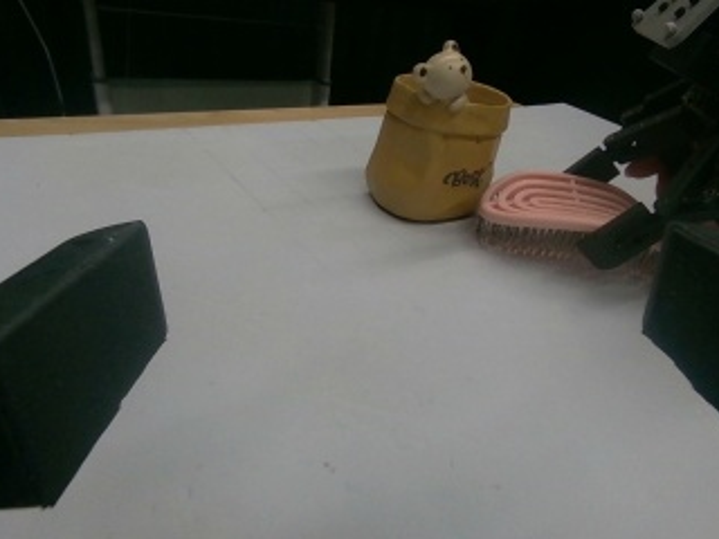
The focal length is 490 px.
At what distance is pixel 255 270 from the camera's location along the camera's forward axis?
0.808 ft

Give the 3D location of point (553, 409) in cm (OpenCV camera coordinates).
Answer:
(7.9, 5.7, 19.3)

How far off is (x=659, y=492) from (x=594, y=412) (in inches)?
1.44

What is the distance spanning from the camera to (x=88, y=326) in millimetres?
69

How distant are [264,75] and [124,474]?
5.803 ft

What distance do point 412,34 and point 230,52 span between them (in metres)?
0.71

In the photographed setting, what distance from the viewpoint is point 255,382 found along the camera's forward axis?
0.19 m

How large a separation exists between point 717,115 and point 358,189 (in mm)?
214

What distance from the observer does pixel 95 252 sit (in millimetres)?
73

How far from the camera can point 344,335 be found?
0.21 meters

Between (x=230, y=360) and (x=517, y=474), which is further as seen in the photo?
(x=230, y=360)

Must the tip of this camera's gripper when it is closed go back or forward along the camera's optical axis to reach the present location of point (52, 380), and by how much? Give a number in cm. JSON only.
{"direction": "back", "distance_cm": 4.6}

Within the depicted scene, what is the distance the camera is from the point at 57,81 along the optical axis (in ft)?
4.66

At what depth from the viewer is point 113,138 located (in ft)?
1.20

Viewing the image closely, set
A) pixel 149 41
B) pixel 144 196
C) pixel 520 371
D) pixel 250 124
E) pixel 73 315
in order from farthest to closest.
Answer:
pixel 149 41 > pixel 250 124 > pixel 144 196 > pixel 520 371 > pixel 73 315

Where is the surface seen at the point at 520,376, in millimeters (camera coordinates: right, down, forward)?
(70, 46, 207)

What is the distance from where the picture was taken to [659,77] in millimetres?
1148

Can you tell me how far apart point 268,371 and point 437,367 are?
0.228 ft

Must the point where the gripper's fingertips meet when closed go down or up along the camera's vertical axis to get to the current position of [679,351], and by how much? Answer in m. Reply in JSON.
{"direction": "down", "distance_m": 0.018}

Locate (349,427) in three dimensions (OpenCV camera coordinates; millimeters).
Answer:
(-3, 56, 173)

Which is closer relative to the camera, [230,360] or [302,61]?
[230,360]

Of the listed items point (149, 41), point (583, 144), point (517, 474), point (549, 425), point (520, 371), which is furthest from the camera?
point (149, 41)

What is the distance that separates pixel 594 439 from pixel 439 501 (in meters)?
0.07

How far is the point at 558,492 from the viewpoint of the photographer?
162 millimetres

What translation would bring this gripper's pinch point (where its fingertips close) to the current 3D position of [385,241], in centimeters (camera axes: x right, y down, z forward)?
(0.6, -1.2, 18.1)

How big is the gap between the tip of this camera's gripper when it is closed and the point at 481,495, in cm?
9.8
